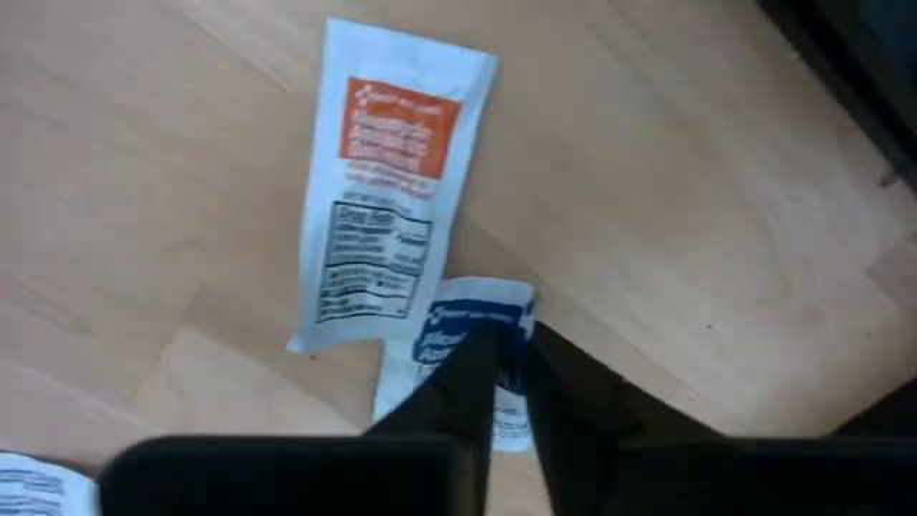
Q: will need to grip the white packet at pixel (406, 83), how wide is it
Give it in centimetres.
A: 2.7 cm
Q: What is the real-world size of the white packet at pixel (406, 83) at its longest? Give it in centimetres.
A: 5.9 cm
Q: The white packet at pixel (406, 83) — depth? Give it in centimetres.
A: 7.6 cm
